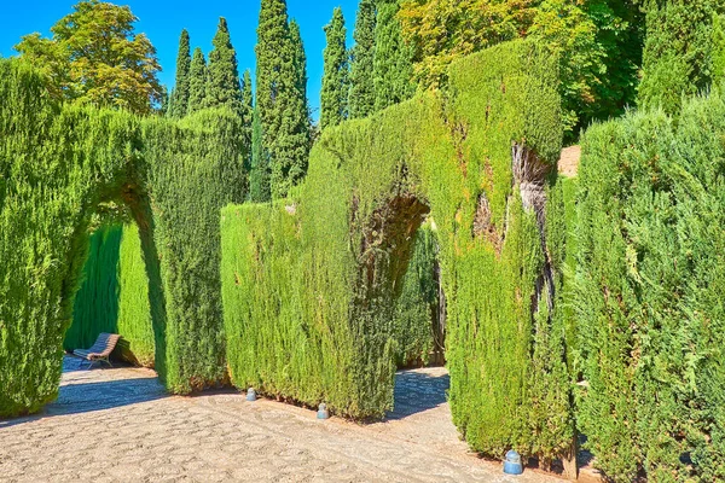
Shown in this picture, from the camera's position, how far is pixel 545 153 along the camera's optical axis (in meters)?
4.35

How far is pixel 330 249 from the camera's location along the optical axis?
6367 millimetres

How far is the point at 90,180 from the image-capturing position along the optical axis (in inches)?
278

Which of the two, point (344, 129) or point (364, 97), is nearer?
point (344, 129)

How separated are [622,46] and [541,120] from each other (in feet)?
61.9

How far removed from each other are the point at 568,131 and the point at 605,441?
1515 centimetres

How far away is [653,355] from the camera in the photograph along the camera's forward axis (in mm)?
3475

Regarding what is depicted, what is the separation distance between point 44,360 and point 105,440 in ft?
6.18

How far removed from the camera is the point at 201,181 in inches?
319

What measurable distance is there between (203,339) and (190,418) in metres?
1.64

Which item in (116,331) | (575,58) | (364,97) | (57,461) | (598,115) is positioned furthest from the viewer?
(364,97)

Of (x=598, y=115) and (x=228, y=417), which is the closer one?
(x=228, y=417)

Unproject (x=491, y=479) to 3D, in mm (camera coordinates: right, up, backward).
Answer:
(1038, -1925, -4250)

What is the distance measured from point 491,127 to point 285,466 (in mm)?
3475

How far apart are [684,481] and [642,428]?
37 cm

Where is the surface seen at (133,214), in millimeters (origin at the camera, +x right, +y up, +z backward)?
(-3693, 439, -8500)

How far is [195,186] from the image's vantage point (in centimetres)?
802

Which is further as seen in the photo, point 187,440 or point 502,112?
point 187,440

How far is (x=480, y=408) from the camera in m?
4.59

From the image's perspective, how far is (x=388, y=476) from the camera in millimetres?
4387

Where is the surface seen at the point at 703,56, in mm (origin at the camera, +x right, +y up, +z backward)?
(9230, 5015, -14250)

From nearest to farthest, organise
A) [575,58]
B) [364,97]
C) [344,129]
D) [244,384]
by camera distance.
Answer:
[344,129]
[244,384]
[575,58]
[364,97]

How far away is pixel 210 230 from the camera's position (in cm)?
820
